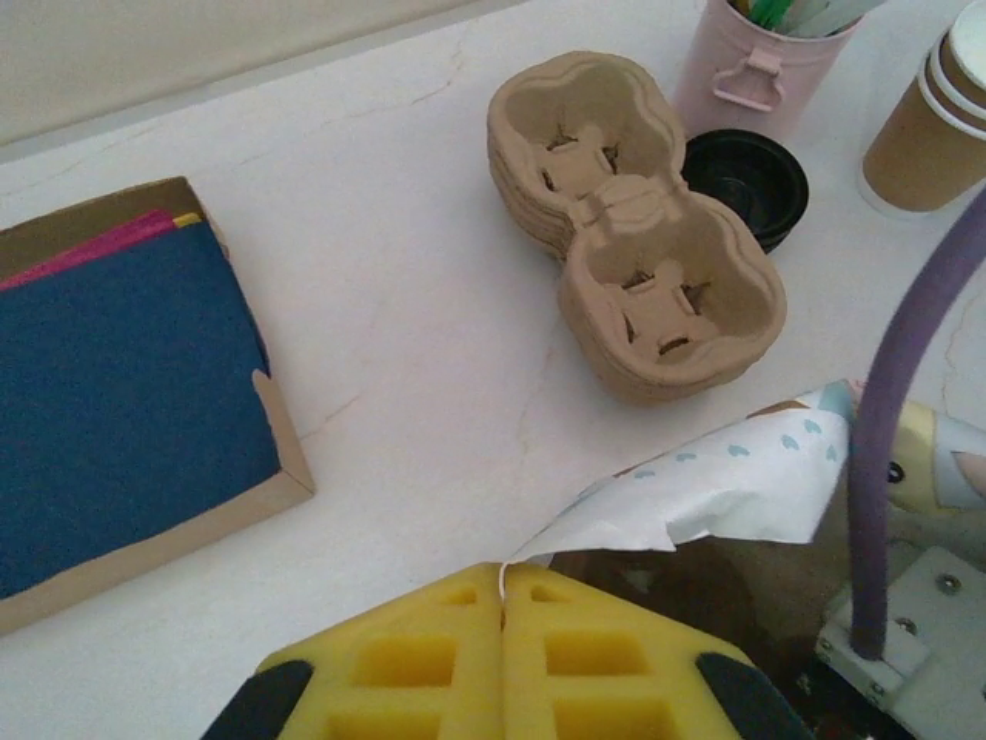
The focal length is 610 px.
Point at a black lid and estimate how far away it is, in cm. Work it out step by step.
Pixel: (741, 168)
Opposite edges: (698, 135), (799, 219)
Span in pixels = √((799 − 698)² + (219 − 135)²) = 131 px
Actual span ≈ 8.7 cm
Depth = focal length × actual span / span in pixels = 610 × 8.7 / 131 = 40.5 cm
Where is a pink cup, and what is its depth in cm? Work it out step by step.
Pixel: (751, 77)
Opposite edges: (685, 64), (815, 89)
Span in pixels = √((815 − 685)² + (89 − 64)²) = 132 px
Actual span ≈ 8.4 cm
Depth = focal length × actual span / span in pixels = 610 × 8.4 / 132 = 38.8 cm
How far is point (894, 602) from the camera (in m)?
0.173
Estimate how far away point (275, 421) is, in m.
0.316
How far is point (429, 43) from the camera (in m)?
0.497
